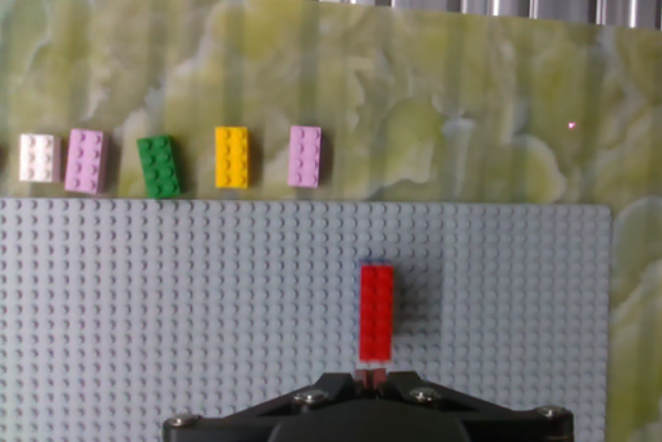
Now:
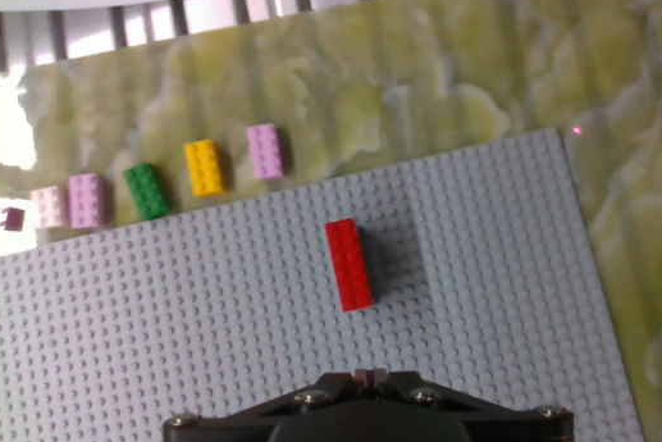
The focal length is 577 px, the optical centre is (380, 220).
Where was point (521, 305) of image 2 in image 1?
[527, 376]
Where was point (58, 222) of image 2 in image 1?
[47, 178]
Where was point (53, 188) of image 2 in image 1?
[48, 138]
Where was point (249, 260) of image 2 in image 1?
[259, 268]
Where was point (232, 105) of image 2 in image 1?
[276, 91]
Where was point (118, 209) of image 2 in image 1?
[121, 178]
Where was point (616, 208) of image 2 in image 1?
[642, 301]
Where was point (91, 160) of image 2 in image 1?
[98, 113]
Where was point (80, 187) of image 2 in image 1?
[81, 144]
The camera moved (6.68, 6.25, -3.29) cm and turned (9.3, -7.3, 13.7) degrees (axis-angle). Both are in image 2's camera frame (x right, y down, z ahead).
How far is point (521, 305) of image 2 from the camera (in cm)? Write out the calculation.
Match in image 1: (527, 376)
Lens distortion: small
Without the rotation = (527, 376) rotated by (-9.3, 7.3, -13.7) degrees = (668, 438)
Parallax in x = 668 - 521 = 147 px
Pixels from centre = 668 - 380 = 288 px
Depth = (focal length * move right - pixels from centre * move ahead) / parallax = (577 * 6.68 - 288 * (-3.29)) / 147 = (3854.36 - (-947.52)) / 147 = 4801.88 / 147 = 32.7 cm
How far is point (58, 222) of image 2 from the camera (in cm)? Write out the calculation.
Match in image 1: (47, 178)
Lens distortion: small
Without the rotation = (47, 178) rotated by (-9.3, 7.3, -13.7) degrees = (145, 339)
Parallax in y = 339 - 222 = 117 px
Pixels from centre = 339 - 220 = 119 px
Depth = (focal length * move down - pixels from centre * move ahead) / parallax = (577 * 6.25 - 119 * (-3.29)) / 117 = (3606.25 - (-391.51)) / 117 = 3997.76 / 117 = 34.2 cm
